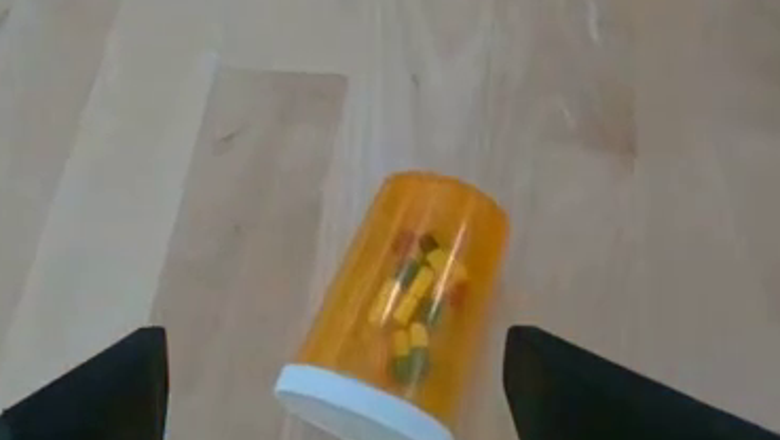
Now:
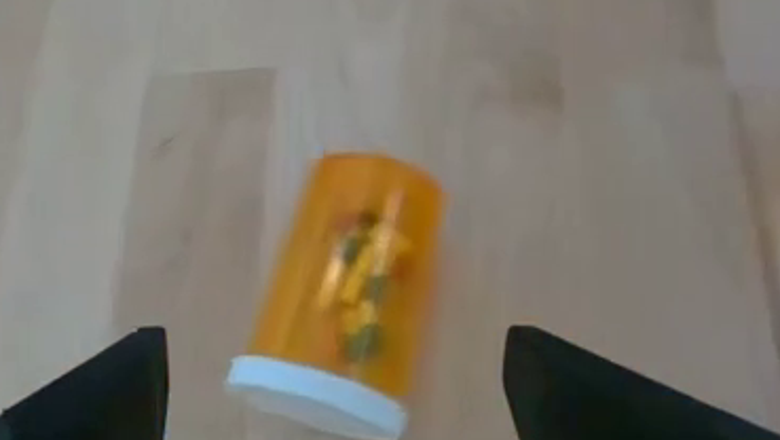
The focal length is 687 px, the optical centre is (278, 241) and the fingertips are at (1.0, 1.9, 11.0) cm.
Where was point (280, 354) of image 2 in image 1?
[333, 366]
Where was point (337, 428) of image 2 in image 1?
out of view
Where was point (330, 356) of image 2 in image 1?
[381, 374]
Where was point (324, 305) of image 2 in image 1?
[379, 322]
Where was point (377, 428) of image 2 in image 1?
out of view
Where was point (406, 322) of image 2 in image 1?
[459, 349]
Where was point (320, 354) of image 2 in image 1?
[372, 371]
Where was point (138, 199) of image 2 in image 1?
[194, 192]
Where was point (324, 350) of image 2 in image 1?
[376, 367]
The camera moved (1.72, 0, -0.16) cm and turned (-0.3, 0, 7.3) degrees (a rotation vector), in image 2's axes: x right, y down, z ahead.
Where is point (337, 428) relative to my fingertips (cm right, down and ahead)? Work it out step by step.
In image 1: out of view, so can't triangulate
Depth ≈ 18.0 cm
Right of the camera = (x - centre x) · depth / focal length = (337 - 278) · 18.0 / 687 = 1.5 cm
Down from the camera = (y - centre y) · depth / focal length = (428 - 241) · 18.0 / 687 = 4.9 cm
Offset = (right, down, depth) - fingertips = (1.5, 4.9, 18.0) - (1.0, 1.9, 11.0) = (0.5, 3.0, 7.0) cm
If I closed now, would that point be between the fingertips? no
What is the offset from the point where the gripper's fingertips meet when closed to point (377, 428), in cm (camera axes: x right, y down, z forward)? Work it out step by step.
In image 1: out of view, so can't triangulate
Depth ≈ 15.8 cm
Right of the camera = (x - centre x) · depth / focal length = (377 - 278) · 15.8 / 687 = 2.3 cm
Down from the camera = (y - centre y) · depth / focal length = (428 - 241) · 15.8 / 687 = 4.3 cm
Offset = (right, down, depth) - fingertips = (2.3, 4.3, 15.8) - (1.0, 1.9, 11.0) = (1.3, 2.4, 4.8) cm
If I closed now, would that point be between the fingertips? no
